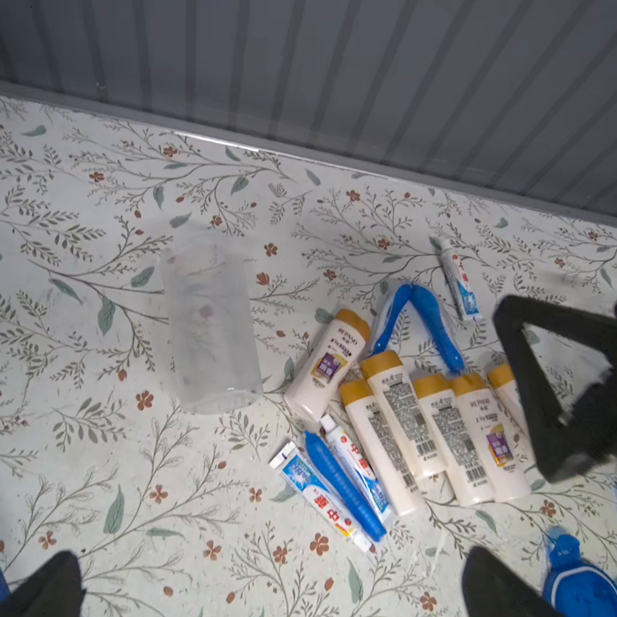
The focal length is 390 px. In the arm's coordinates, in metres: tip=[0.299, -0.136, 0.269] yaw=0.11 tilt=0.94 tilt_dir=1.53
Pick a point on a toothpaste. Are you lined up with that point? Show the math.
Toothpaste: at (289, 461)
Where the gripper would land, going straight down: (204, 556)
Error right in the picture ≈ 0.071 m
Error up in the picture ≈ 0.073 m
Picture right, in the arm's axes = (cos(yaw), sin(yaw)) = (cos(0.11), sin(0.11)) = (0.994, 0.110)
Picture up, in the arm's axes = (-sin(yaw), cos(yaw)) = (-0.110, 0.994)
Move = error right × picture right + error up × picture up = 0.071 × (0.994, 0.110) + 0.073 × (-0.110, 0.994) = (0.063, 0.080) m
Goal = tip + move = (0.299, -0.136) + (0.063, 0.080) = (0.362, -0.056) m
Length of the move = √(0.063² + 0.080²) = 0.102 m
Lined up (within 0.02 m)? 0.102 ≥ 0.02, so no
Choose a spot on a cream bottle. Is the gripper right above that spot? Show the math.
Cream bottle: at (339, 348)
Where the gripper would land, going straight down: (204, 556)
Error right in the picture ≈ 0.121 m
Error up in the picture ≈ 0.173 m
Picture right, in the arm's axes = (cos(yaw), sin(yaw)) = (cos(0.11), sin(0.11)) = (0.994, 0.110)
Picture up, in the arm's axes = (-sin(yaw), cos(yaw)) = (-0.110, 0.994)
Move = error right × picture right + error up × picture up = 0.121 × (0.994, 0.110) + 0.173 × (-0.110, 0.994) = (0.101, 0.185) m
Goal = tip + move = (0.299, -0.136) + (0.101, 0.185) = (0.400, 0.049) m
Length of the move = √(0.101² + 0.185²) = 0.211 m
Lined up (within 0.02 m)? 0.211 ≥ 0.02, so no
